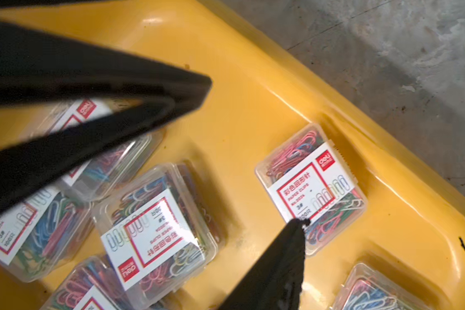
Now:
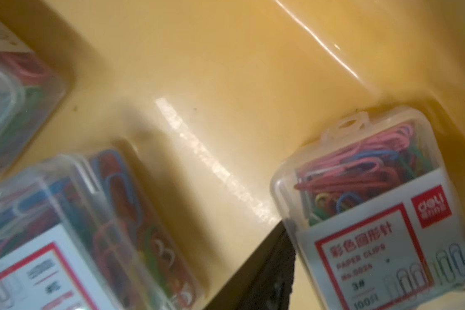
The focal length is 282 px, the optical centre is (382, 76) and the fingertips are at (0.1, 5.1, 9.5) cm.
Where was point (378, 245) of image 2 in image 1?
[305, 184]
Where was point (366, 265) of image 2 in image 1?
[301, 195]
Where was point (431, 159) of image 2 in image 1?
[322, 140]
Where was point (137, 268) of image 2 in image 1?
[198, 218]
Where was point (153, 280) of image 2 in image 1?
[206, 225]
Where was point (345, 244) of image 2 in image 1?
[290, 187]
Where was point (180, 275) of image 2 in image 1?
[214, 227]
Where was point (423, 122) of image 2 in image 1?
[317, 126]
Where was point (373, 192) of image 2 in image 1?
[299, 161]
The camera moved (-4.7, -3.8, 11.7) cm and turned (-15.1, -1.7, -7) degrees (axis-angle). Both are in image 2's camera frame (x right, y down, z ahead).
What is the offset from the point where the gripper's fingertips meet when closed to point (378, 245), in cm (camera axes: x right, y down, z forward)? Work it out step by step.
Match in image 1: (305, 184)
Lens distortion: small
Without the rotation = (305, 184) rotated by (15.1, 1.7, 7) degrees = (311, 96)
Disparity in y = 96 - 245 = -149 px
Pixels from centre = 96 - 76 = 20 px
Depth = (focal length · move down - pixels from centre · move ahead) / disparity = (282 · (-3.8) - 20 · 11.7) / (-149) = (-1071.6 - 234) / (-149) = -1305.6 / (-149) = 8.8 cm
Right of the camera ≈ -0.1 cm
Down from the camera ≈ 4.9 cm
Offset = (right, down, depth) - fingertips = (-0.1, 4.9, 8.8) - (0.1, 5.1, 9.5) = (-0.2, -0.2, -0.7) cm
Between the fingers? yes
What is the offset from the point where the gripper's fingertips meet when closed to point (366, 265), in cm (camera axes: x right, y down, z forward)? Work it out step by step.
Match in image 1: (301, 195)
Lens distortion: small
Without the rotation = (301, 195) rotated by (15.1, 1.7, 7) degrees = (307, 105)
Disparity in y = 105 - 265 = -160 px
Pixels from centre = 105 - 76 = 29 px
Depth = (focal length · move down - pixels from centre · move ahead) / disparity = (282 · (-3.8) - 29 · 11.7) / (-160) = (-1071.6 - 339.3) / (-160) = -1410.9 / (-160) = 8.8 cm
Right of the camera ≈ -0.5 cm
Down from the camera ≈ 5.5 cm
Offset = (right, down, depth) - fingertips = (-0.5, 5.5, 8.8) - (0.1, 5.1, 9.5) = (-0.6, 0.4, -0.7) cm
Between the fingers? yes
